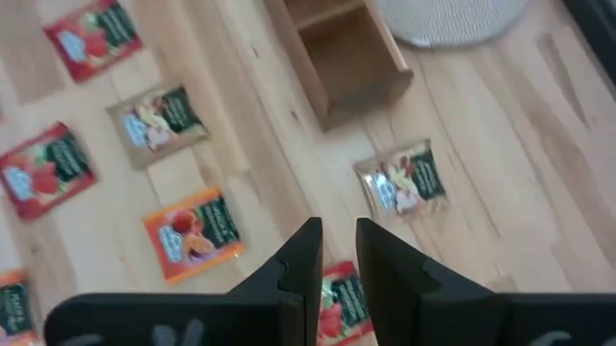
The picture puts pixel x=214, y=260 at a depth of 280 mm.
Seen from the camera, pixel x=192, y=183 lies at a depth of 291 mm.
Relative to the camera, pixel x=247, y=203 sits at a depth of 289 mm.
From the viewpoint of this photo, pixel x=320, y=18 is 261 mm away.
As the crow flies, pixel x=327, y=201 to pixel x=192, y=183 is 127 mm.
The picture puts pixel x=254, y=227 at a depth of 286 mm.
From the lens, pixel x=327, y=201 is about 290 mm away.
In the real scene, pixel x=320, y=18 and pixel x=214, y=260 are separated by 229 mm, point to point.
